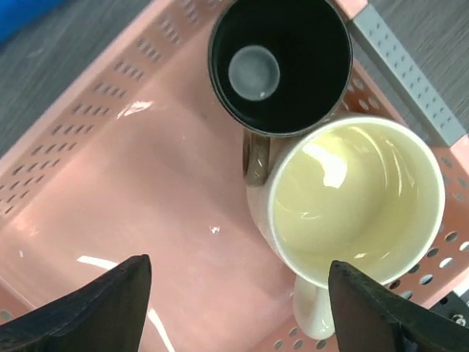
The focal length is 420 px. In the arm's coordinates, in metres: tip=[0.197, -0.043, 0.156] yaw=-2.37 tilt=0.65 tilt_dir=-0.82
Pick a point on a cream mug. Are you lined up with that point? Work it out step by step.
Cream mug: at (348, 200)
Where the gripper would land if lowered straight down: (237, 198)
Error right in the picture ≈ 0.078 m
Error up in the picture ≈ -0.002 m
Picture right, in the arm's axes = (cos(yaw), sin(yaw)) = (cos(-2.37), sin(-2.37)) = (-0.717, -0.697)
Picture up, in the arm's axes = (-sin(yaw), cos(yaw)) = (0.697, -0.717)
Move = error right × picture right + error up × picture up = 0.078 × (-0.717, -0.697) + (-0.002) × (0.697, -0.717) = (-0.057, -0.053) m
Goal = tip + move = (0.197, -0.043) + (-0.057, -0.053) = (0.140, -0.096) m
Distance to move = √((-0.057)² + (-0.053)²) = 0.078 m
Lined up (within 0.02 m)? 0.078 ≥ 0.02, so no
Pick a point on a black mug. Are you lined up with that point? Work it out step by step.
Black mug: at (280, 47)
Where the gripper would land if lowered straight down: (237, 198)
Error right in the picture ≈ 0.025 m
Error up in the picture ≈ 0.094 m
Picture right, in the arm's axes = (cos(yaw), sin(yaw)) = (cos(-2.37), sin(-2.37)) = (-0.717, -0.697)
Picture up, in the arm's axes = (-sin(yaw), cos(yaw)) = (0.697, -0.717)
Move = error right × picture right + error up × picture up = 0.025 × (-0.717, -0.697) + 0.094 × (0.697, -0.717) = (0.048, -0.085) m
Goal = tip + move = (0.197, -0.043) + (0.048, -0.085) = (0.245, -0.128) m
Distance to move = √(0.048² + (-0.085)²) = 0.098 m
Lined up (within 0.02 m)? 0.098 ≥ 0.02, so no
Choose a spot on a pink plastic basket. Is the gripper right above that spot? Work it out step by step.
Pink plastic basket: at (114, 185)
Where the gripper would land if lowered straight down: (237, 198)
Error right in the picture ≈ -0.084 m
Error up in the picture ≈ 0.009 m
Picture right, in the arm's axes = (cos(yaw), sin(yaw)) = (cos(-2.37), sin(-2.37)) = (-0.717, -0.697)
Picture up, in the arm's axes = (-sin(yaw), cos(yaw)) = (0.697, -0.717)
Move = error right × picture right + error up × picture up = -0.084 × (-0.717, -0.697) + 0.009 × (0.697, -0.717) = (0.067, 0.052) m
Goal = tip + move = (0.197, -0.043) + (0.067, 0.052) = (0.264, 0.009) m
Distance to move = √(0.067² + 0.052²) = 0.085 m
Lined up (within 0.02 m)? 0.085 ≥ 0.02, so no
